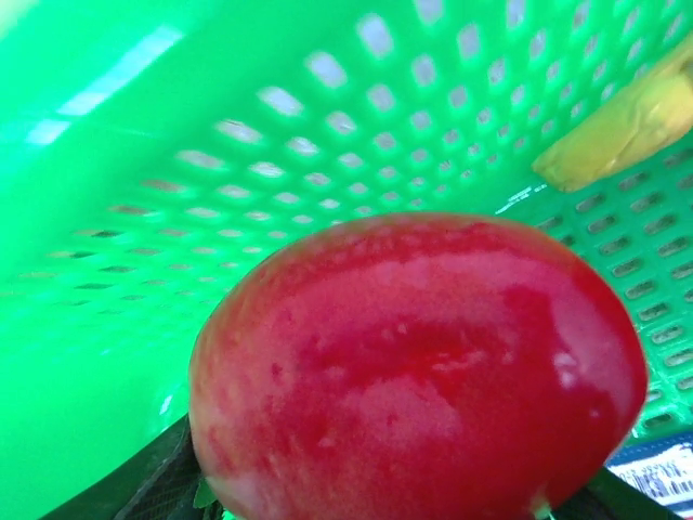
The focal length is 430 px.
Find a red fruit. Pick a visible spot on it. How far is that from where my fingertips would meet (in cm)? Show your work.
Where the fingertips would meet: at (359, 415), depth ≈ 9.5 cm
Red fruit: at (417, 365), depth ≈ 6.3 cm
Forward = object depth − fingertip depth = 6.3 − 9.5 = -3.2 cm
Right of the fingertips ≈ 0.8 cm
Down from the fingertips ≈ -1.9 cm
Total distance = √(forward² + right² + down²) = √((-3.2)² + 0.8² + (-1.9)²) = 3.8 cm
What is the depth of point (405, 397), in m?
0.061
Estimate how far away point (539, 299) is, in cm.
6.6
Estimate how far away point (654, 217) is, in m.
0.109
